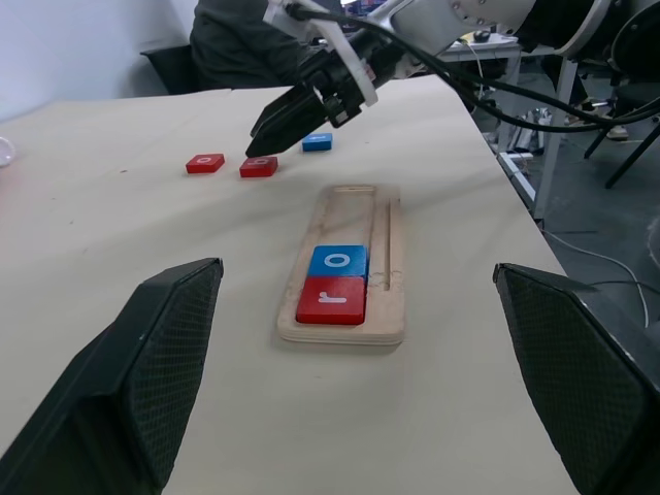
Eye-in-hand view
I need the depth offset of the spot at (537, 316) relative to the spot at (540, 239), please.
around -157 mm
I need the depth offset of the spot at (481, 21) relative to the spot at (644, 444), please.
around 209 mm
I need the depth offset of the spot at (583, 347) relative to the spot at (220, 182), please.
around -284 mm
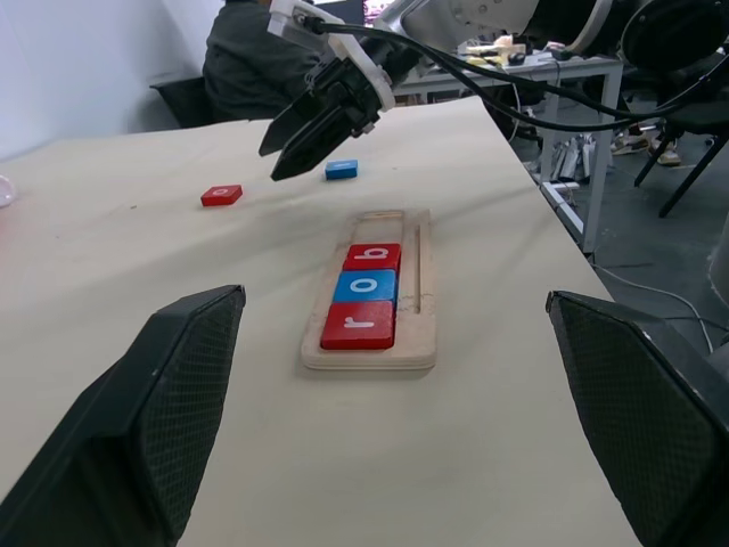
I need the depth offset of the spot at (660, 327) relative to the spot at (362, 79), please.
around -232 mm
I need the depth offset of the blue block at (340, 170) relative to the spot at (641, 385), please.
around 317 mm
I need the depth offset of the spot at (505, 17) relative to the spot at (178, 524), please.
around 227 mm
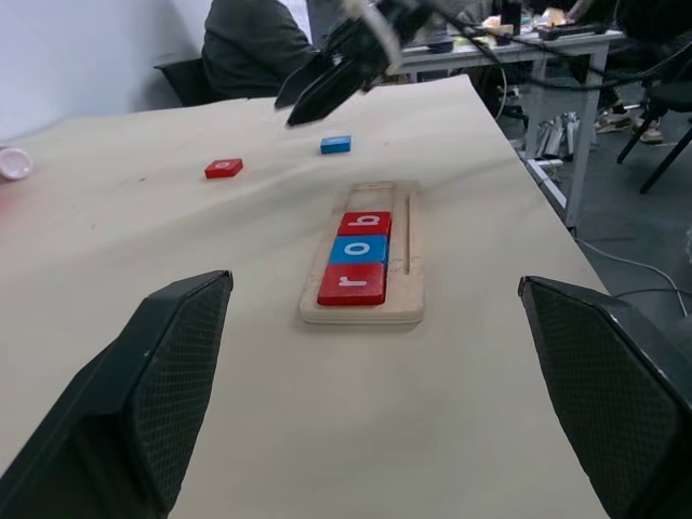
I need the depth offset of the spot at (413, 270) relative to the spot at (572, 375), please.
around 132 mm
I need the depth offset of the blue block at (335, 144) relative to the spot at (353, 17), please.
around 120 mm
